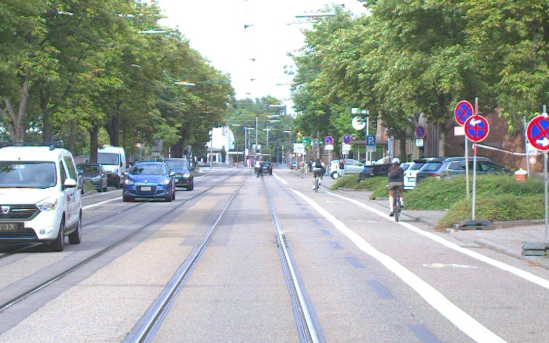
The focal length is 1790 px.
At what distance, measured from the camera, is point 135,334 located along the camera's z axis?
15.4 m

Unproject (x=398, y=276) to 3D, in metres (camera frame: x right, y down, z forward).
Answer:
(1.64, 1.39, 23.75)

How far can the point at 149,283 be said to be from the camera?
71.7 feet

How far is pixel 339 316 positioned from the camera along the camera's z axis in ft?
57.7

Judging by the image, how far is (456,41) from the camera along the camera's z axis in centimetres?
7080

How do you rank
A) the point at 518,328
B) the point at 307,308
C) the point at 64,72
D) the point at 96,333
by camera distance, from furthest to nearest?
the point at 64,72 > the point at 307,308 > the point at 518,328 > the point at 96,333

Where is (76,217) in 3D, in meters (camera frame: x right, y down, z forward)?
(-3.33, 0.77, 30.12)

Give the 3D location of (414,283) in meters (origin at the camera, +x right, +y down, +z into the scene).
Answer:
(1.75, 1.39, 22.35)

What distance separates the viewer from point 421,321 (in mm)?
17277

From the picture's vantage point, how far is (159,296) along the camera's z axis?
783 inches

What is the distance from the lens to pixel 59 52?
64.7 metres

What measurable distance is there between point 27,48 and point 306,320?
41.2 m

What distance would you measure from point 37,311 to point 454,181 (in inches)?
1578

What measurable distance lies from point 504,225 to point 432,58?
29.5m

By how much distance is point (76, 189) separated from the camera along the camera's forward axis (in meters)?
30.5

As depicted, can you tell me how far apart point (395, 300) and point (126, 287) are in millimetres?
3232

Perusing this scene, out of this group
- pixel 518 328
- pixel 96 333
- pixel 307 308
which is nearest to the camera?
pixel 96 333

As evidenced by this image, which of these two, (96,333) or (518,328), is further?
(518,328)

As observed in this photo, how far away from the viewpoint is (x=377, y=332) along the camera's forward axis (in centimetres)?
1599

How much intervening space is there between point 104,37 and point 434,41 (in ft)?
48.9

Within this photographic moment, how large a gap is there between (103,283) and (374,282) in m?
3.49

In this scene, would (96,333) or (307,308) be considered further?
(307,308)
